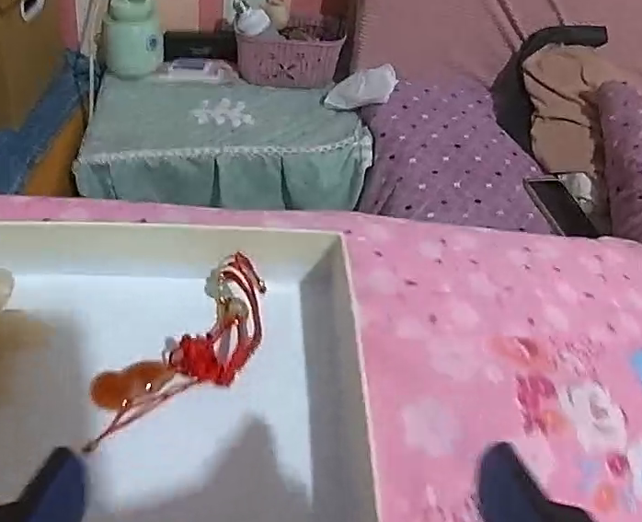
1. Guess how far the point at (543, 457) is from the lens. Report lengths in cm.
roughly 21.4 centimeters
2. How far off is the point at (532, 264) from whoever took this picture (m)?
roughly 0.304 meters
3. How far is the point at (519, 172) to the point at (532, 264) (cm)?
roughly 56.2 centimeters
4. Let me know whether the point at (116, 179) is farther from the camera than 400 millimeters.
yes
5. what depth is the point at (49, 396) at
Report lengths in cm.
roughly 21.1 centimeters
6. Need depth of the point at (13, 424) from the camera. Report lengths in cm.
roughly 20.0 centimeters
